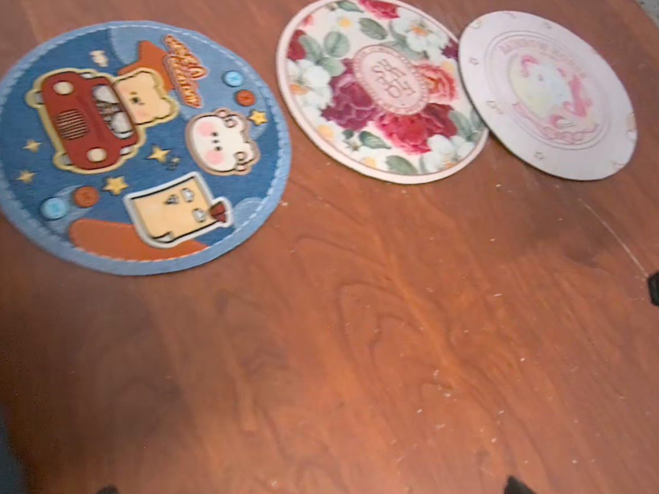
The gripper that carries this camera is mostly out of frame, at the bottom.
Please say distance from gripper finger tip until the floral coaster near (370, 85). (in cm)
I estimate 28.5 centimeters.
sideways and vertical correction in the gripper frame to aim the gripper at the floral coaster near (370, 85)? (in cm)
Move 4.4 centimeters to the right and 7.8 centimeters up.
